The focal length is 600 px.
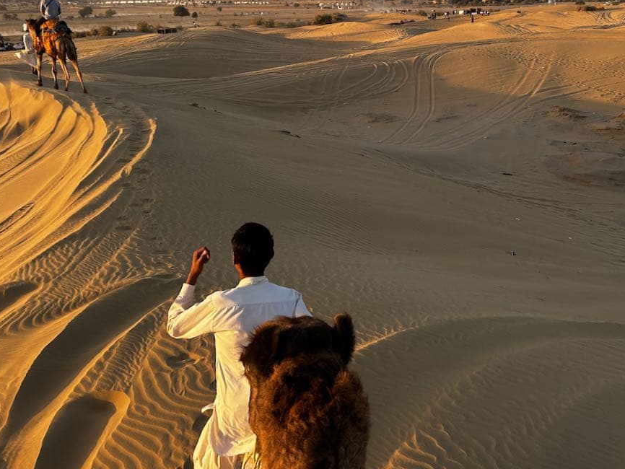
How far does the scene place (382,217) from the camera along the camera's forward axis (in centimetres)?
956

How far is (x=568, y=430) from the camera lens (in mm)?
3953

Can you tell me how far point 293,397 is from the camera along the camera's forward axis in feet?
5.53

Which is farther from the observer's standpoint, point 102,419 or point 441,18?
point 441,18

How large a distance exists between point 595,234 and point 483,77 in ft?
49.0

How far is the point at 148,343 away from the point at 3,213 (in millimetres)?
5039

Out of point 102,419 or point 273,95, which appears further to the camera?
point 273,95

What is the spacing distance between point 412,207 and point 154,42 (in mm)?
23706

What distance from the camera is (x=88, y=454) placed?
3.91 meters

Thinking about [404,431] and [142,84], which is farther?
[142,84]

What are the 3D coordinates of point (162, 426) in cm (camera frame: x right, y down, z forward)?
(-96, 123, 396)

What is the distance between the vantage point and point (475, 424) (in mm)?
3945

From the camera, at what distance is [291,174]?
10.8 meters

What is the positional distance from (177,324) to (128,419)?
5.68 ft

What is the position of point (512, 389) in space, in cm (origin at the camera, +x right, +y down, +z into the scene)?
(147, 115, 440)

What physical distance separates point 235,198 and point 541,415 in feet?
18.8

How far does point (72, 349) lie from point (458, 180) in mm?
10583

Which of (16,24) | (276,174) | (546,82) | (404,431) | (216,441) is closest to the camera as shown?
(216,441)

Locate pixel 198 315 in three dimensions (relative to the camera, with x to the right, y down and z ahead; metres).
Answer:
(-0.48, 0.34, 2.58)

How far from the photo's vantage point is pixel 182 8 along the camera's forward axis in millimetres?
70224

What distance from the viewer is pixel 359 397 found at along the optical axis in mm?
1699

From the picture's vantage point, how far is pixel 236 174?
9.89m

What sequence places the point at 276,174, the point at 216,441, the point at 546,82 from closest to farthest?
the point at 216,441
the point at 276,174
the point at 546,82
